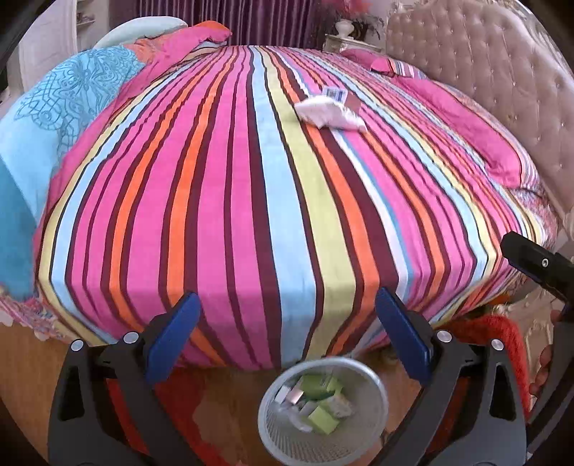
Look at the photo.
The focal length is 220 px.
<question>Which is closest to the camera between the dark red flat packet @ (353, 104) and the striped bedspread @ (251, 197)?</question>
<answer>The striped bedspread is closer to the camera.</answer>
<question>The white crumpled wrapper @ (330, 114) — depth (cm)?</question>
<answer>29.0 cm, roughly.</answer>
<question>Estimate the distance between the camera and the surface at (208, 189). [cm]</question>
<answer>Close to 21.7 cm.</answer>
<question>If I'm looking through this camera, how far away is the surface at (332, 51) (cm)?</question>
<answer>145.3 cm.</answer>
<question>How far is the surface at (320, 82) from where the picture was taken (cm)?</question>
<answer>Roughly 49.2 cm from the viewpoint.</answer>
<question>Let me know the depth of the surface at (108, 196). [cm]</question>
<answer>The camera is 19.6 cm from the surface at (108, 196).</answer>
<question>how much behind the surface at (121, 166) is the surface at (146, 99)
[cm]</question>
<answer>The surface at (146, 99) sits 14.5 cm further back.</answer>
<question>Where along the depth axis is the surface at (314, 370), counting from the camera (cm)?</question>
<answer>Roughly 46.7 cm.</answer>
